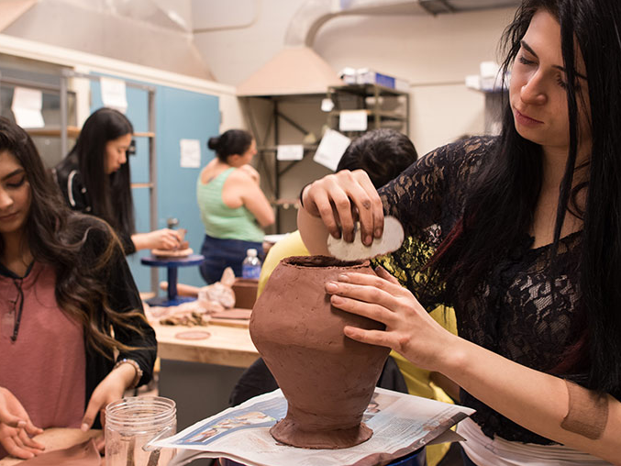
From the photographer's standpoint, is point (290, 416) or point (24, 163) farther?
point (24, 163)

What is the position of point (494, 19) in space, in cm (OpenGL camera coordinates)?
(166, 192, -619)

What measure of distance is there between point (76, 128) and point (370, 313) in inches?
148

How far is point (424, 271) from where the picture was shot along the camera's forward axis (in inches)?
49.9

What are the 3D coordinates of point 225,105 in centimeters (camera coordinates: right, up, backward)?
(-82, 123, -660)

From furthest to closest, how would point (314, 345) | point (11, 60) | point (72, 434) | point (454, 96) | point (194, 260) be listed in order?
1. point (454, 96)
2. point (11, 60)
3. point (194, 260)
4. point (72, 434)
5. point (314, 345)

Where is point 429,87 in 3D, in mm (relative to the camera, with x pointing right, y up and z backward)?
(1139, 1389, -6566)

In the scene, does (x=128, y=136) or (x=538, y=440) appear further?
(x=128, y=136)

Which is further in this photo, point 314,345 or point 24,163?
point 24,163

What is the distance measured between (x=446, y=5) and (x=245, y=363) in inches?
184

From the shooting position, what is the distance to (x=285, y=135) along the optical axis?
286 inches

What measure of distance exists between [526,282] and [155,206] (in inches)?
164

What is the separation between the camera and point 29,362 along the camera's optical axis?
1636mm

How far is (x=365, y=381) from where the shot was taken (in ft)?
3.35

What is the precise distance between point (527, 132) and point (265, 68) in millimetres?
5799

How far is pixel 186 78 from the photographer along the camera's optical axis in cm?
600

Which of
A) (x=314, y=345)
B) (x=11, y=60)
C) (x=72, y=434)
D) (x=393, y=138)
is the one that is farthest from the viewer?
(x=11, y=60)

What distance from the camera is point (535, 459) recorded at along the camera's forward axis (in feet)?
3.64

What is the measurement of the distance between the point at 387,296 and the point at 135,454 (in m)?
0.47

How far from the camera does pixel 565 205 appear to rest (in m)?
1.06

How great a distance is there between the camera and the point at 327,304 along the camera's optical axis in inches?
38.4

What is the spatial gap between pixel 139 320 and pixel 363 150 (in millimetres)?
779

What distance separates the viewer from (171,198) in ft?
18.7
